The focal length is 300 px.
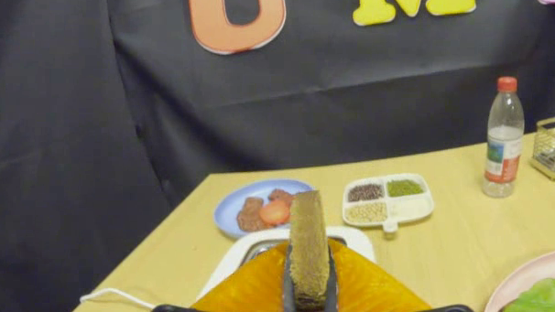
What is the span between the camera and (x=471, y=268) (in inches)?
11.93

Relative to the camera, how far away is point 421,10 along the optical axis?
629 mm

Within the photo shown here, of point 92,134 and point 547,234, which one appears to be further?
point 92,134

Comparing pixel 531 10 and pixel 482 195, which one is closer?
pixel 482 195

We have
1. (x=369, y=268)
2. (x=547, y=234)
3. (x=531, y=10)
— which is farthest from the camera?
(x=531, y=10)

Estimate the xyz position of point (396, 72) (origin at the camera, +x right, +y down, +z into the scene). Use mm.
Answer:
(316, -252, 715)

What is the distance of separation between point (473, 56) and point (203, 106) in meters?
0.806

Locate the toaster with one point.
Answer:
(225, 269)

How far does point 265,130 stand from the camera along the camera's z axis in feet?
2.788

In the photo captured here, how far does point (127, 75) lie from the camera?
81.5cm

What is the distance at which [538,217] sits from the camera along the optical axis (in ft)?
1.048

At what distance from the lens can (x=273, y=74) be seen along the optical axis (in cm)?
78.1

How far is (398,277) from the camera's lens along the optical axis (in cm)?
34.4

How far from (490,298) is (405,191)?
32.4 centimetres

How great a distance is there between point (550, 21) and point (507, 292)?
35.92 inches

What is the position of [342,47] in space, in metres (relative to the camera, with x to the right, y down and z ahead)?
(0.167, -0.330, 0.719)

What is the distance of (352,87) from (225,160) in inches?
18.18

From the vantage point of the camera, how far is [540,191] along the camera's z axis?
1.211 ft
